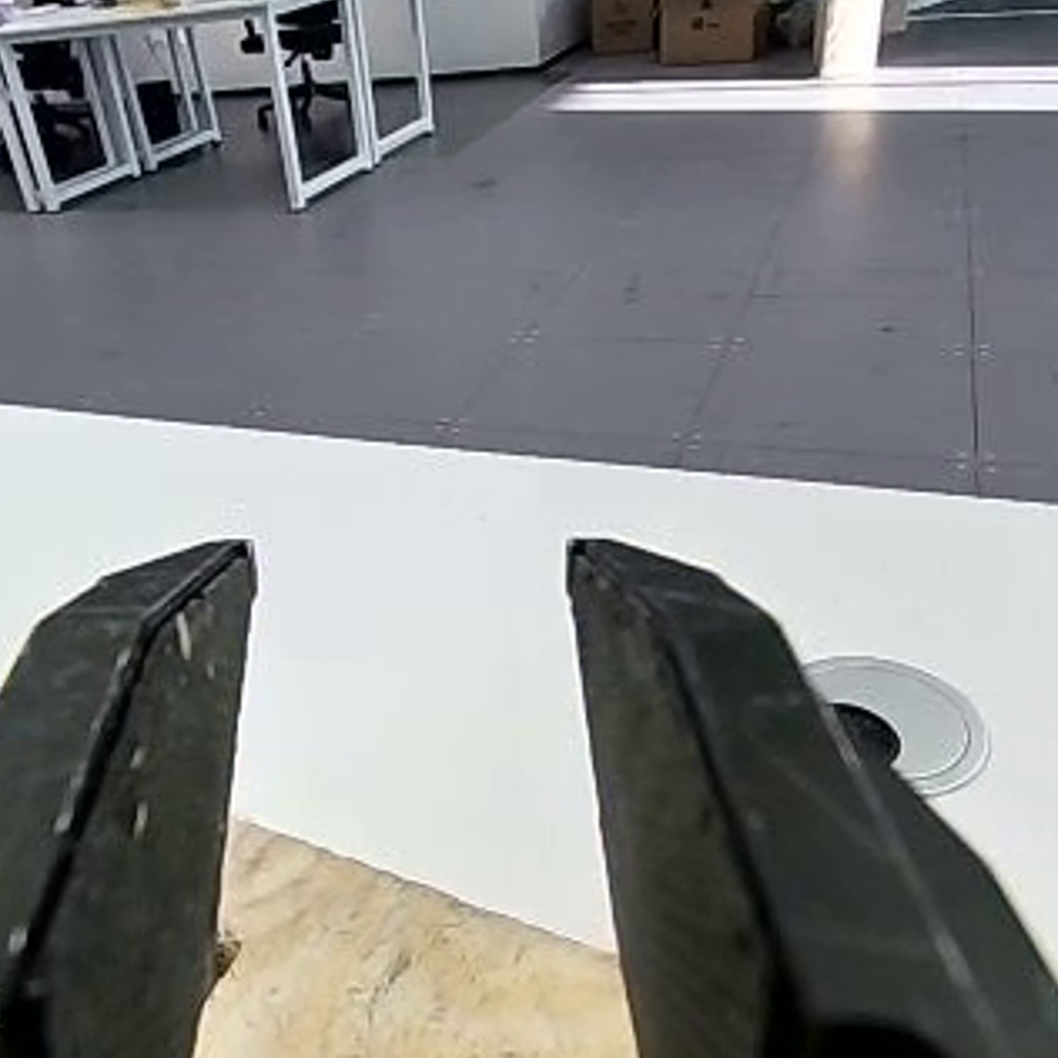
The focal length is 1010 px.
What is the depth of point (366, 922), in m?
0.23
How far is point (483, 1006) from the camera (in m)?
0.21
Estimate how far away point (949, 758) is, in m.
0.28
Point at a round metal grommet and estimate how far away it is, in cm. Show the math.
Pixel: (905, 711)
Endpoints: (839, 661), (977, 773)
Apparent size = √((977 − 839)² + (773 − 661)²) = 178 px
Physical size ≈ 5.0 cm
Distance from the camera = focal length × physical size ÷ apparent size = 1010 × 5.0 ÷ 178 = 28.4 cm
